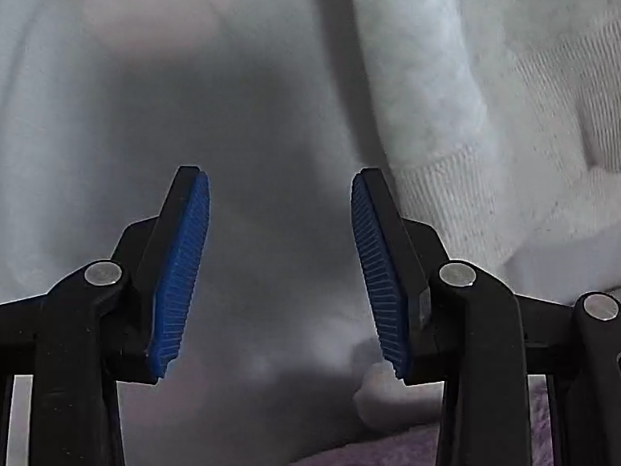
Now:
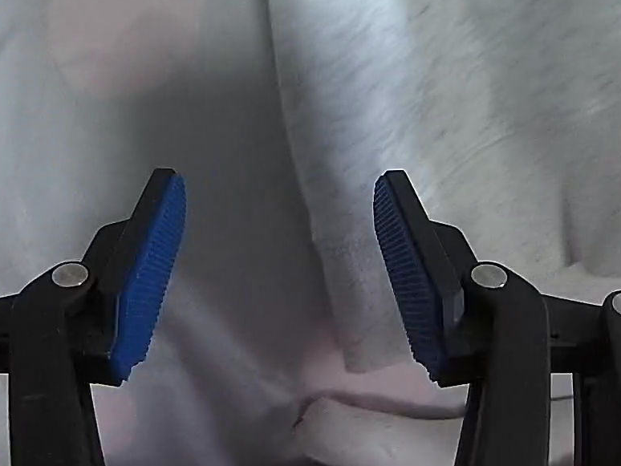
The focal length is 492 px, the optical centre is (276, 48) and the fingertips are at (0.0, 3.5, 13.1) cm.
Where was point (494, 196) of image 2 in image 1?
[521, 113]
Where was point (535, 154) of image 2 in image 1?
[551, 71]
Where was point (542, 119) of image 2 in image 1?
[555, 38]
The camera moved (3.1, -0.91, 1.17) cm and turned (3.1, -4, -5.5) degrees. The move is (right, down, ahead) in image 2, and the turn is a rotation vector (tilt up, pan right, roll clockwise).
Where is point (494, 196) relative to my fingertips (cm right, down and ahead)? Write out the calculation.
Match in image 1: (521, 113)
Lens distortion: too large to triangulate
Depth ≈ 15.3 cm
Right of the camera ≈ 7.5 cm
Down from the camera ≈ 5.1 cm
Offset = (right, down, depth) - fingertips = (7.5, 5.1, 15.3) - (0.0, 3.5, 13.1) = (7.5, 1.6, 2.2) cm
Is that point where the fingertips would close? no
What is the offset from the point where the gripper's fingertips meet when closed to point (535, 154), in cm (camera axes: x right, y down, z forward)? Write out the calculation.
Match in image 1: (551, 71)
Lens distortion: too large to triangulate
Depth ≈ 15.1 cm
Right of the camera ≈ 9.0 cm
Down from the camera ≈ 3.7 cm
Offset = (right, down, depth) - fingertips = (9.0, 3.7, 15.1) - (0.0, 3.5, 13.1) = (9.0, 0.2, 2.0) cm
Is that point where the fingertips would close? no
